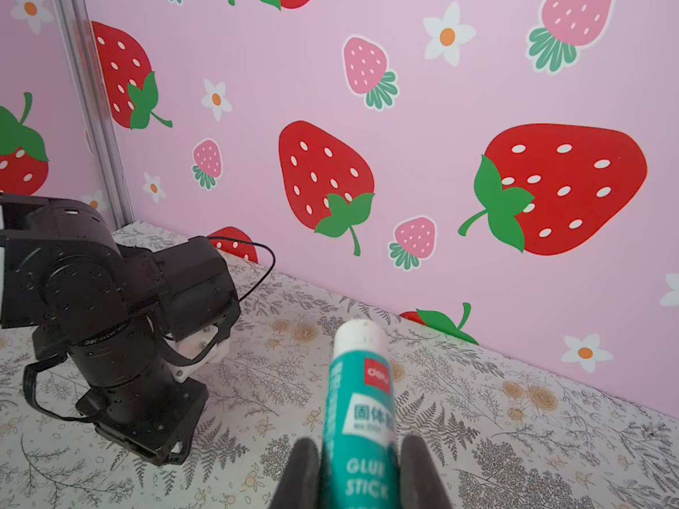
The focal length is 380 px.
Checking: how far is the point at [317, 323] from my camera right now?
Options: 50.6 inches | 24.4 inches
24.4 inches
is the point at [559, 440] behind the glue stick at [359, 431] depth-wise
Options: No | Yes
Yes
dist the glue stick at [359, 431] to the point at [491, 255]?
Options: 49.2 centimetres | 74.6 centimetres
49.2 centimetres
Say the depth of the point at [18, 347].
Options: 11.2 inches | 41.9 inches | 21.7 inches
21.7 inches
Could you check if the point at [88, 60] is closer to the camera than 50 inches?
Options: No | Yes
Yes
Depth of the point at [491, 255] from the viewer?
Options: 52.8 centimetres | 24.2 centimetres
52.8 centimetres
